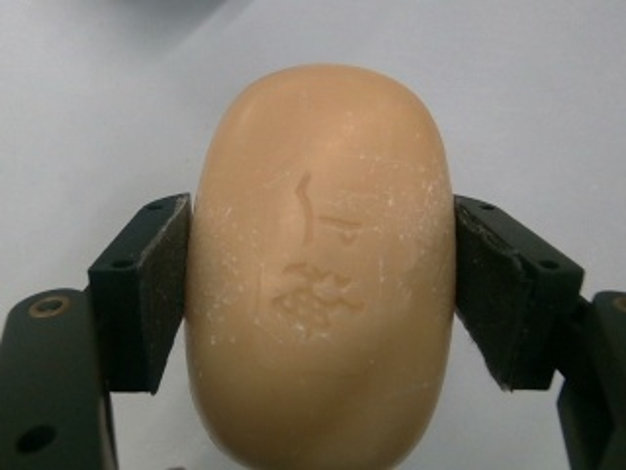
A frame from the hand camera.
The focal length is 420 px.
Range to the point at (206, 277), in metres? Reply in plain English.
Looks like 0.089 m.

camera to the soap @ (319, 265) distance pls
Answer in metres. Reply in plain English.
Somewhere near 0.082 m.

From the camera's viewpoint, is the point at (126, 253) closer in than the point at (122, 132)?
yes

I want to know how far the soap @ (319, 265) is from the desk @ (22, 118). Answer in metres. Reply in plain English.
They're about 0.188 m apart.

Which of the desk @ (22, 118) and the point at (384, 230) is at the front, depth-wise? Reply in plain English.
The point at (384, 230) sits closer.

